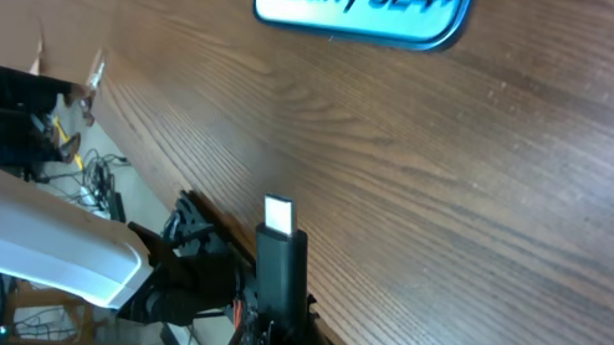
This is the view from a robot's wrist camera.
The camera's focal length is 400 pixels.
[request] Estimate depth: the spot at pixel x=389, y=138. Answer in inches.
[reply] 15 inches.
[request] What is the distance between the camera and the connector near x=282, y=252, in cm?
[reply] 8 centimeters.
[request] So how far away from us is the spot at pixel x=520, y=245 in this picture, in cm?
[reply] 30 centimeters.
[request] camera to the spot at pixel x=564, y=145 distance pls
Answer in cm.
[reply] 29 centimeters.
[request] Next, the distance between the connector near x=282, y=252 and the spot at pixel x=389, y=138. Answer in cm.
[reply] 31 centimeters.
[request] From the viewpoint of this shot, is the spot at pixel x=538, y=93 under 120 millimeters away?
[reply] No.
